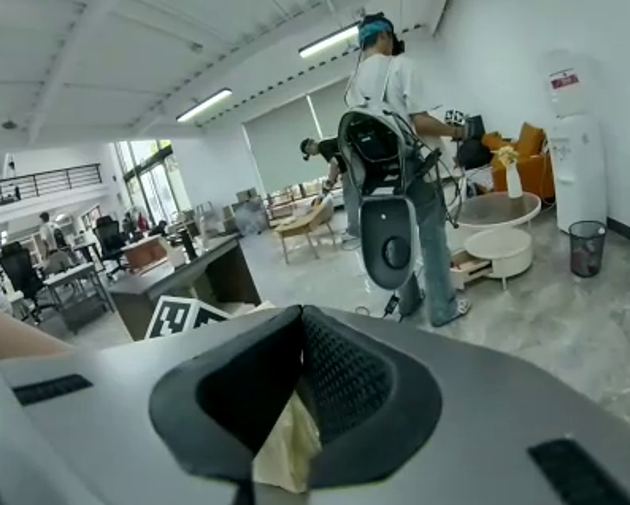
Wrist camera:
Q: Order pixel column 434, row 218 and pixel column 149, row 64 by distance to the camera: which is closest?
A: pixel column 434, row 218
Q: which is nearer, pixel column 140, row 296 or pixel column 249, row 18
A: pixel column 140, row 296
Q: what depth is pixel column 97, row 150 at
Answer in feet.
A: approx. 11.7 ft
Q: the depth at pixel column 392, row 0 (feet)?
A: approx. 6.3 ft
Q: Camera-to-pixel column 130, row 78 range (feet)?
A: approx. 6.5 ft
